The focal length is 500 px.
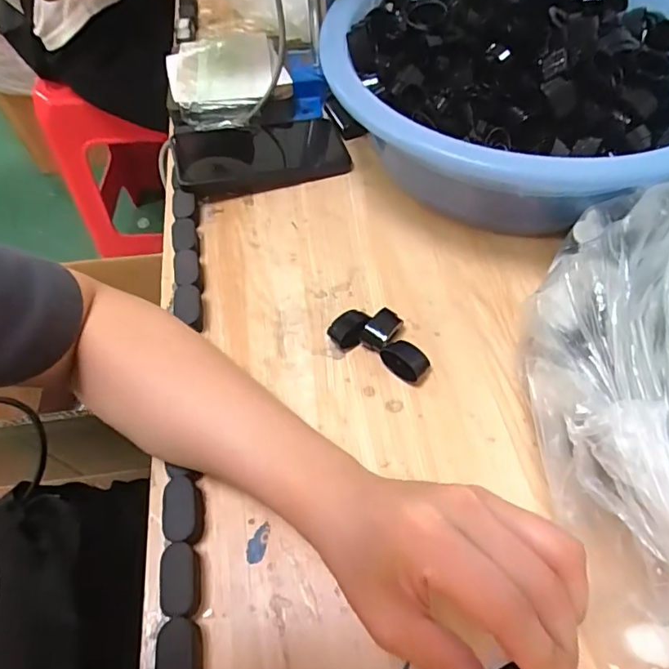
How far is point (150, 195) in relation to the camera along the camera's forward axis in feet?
4.665

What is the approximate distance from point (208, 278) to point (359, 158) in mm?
206

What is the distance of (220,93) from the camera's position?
0.504 m

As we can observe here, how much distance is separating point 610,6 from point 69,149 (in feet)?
3.075

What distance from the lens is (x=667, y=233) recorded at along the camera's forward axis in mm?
268

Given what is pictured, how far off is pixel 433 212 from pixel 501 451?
22.8cm

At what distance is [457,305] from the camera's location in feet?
1.304

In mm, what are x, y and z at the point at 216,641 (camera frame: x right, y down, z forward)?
(-64, 166, 275)

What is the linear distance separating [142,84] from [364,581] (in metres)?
0.853

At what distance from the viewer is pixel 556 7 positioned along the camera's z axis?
0.476m

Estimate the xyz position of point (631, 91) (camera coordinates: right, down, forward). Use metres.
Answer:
(0.245, -0.201, 0.404)

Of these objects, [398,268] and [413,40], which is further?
[413,40]

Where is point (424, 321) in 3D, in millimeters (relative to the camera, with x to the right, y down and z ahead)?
(70, -10, 389)

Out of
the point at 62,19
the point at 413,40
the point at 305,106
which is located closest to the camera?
the point at 413,40

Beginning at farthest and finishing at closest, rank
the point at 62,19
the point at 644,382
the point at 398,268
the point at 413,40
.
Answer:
the point at 62,19
the point at 413,40
the point at 398,268
the point at 644,382

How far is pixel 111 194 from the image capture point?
56.28 inches

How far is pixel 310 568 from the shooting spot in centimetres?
28.9

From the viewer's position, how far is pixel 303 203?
0.467 metres

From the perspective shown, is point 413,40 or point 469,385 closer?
point 469,385

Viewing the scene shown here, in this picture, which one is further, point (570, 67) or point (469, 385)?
point (570, 67)

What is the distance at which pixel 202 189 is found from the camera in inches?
18.00

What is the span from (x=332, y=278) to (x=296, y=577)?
0.224m

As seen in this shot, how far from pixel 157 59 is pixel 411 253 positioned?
1.939 feet
